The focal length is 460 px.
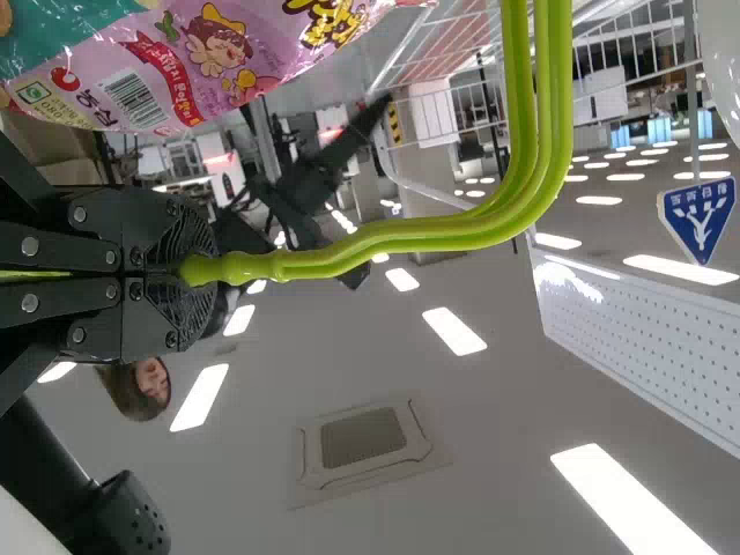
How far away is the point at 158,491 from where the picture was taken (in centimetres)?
281.1

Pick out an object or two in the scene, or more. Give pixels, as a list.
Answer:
- green handles (463,231)

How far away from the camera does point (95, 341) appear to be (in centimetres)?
13.2

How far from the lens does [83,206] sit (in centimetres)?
12.6
